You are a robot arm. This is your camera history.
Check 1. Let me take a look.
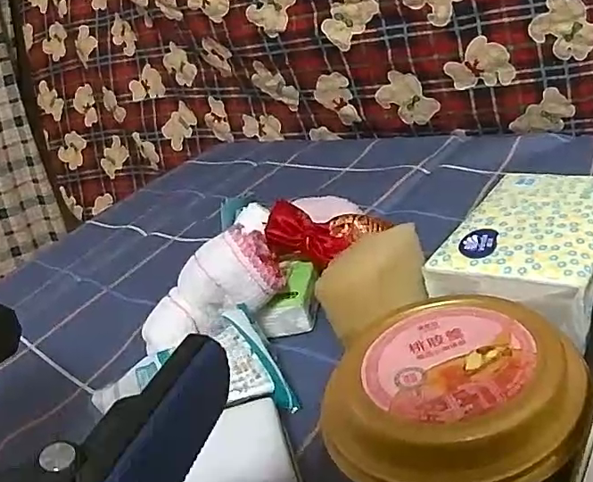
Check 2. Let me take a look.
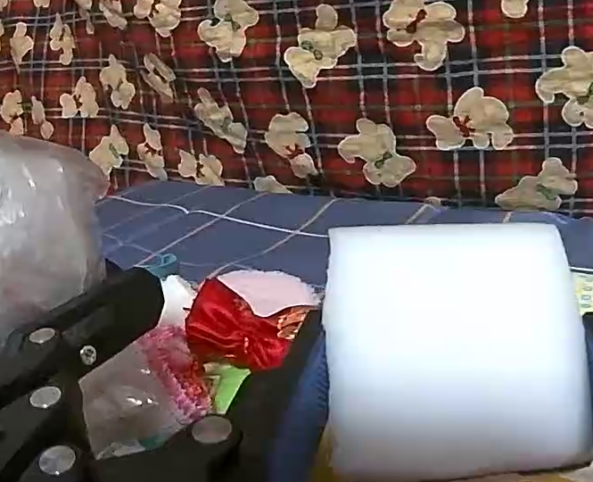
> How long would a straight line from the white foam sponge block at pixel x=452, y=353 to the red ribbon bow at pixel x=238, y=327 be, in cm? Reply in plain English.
Around 15.9cm.
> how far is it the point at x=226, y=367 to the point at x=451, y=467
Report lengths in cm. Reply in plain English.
They're about 17.7cm apart.
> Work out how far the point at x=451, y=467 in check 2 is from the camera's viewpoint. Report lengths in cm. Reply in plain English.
It's about 9.3cm away.
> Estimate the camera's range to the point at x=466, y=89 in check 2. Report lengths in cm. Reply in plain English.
Looks like 44.0cm.
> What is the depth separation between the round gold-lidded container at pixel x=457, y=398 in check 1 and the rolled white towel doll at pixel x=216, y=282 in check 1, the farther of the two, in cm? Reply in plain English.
The rolled white towel doll at pixel x=216, y=282 in check 1 is farther by 11.9cm.
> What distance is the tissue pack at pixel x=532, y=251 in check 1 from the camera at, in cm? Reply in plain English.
I'd say 26.9cm.
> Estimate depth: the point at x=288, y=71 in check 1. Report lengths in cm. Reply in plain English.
That's 67.0cm.
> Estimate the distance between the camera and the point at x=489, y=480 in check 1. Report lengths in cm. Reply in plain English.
It's about 17.7cm away.
